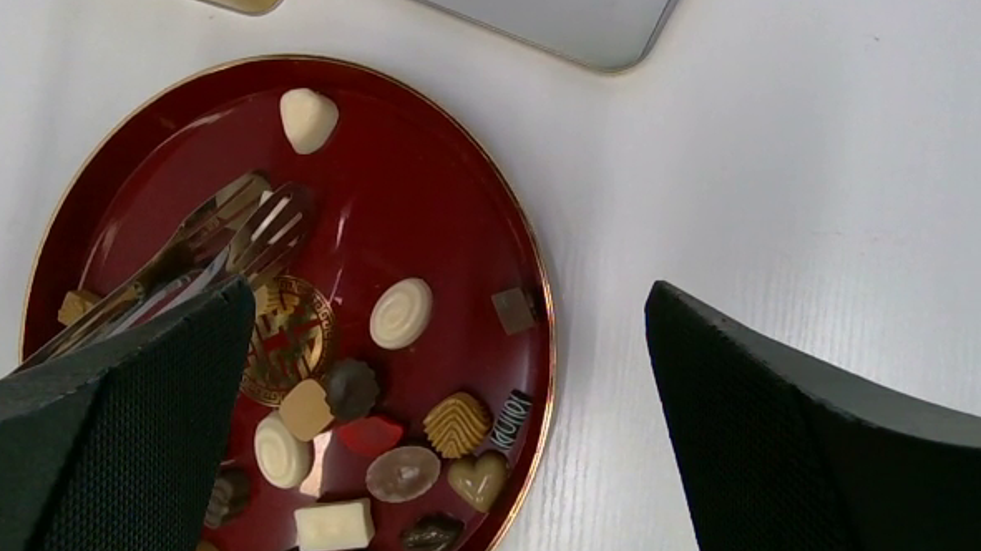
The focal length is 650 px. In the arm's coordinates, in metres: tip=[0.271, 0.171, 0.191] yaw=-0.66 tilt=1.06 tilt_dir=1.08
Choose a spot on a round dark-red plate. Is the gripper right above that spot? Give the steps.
Round dark-red plate: at (424, 196)
Where the gripper would land: (544, 311)
Error right in the picture ≈ -0.064 m
Error up in the picture ≈ 0.060 m
Picture right, in the arm's axes = (cos(yaw), sin(yaw)) = (cos(-0.66), sin(-0.66)) = (0.790, -0.613)
Picture up, in the arm's axes = (-sin(yaw), cos(yaw)) = (0.613, 0.790)
Move = error right · picture right + error up · picture up = -0.064 · (0.790, -0.613) + 0.060 · (0.613, 0.790) = (-0.014, 0.087) m
New position = tip + move = (0.271, 0.171) + (-0.014, 0.087) = (0.257, 0.258) m
Distance to move = √((-0.014)² + 0.087²) = 0.088 m
Lined up (within 0.02 m)? 0.088 ≥ 0.02, so no
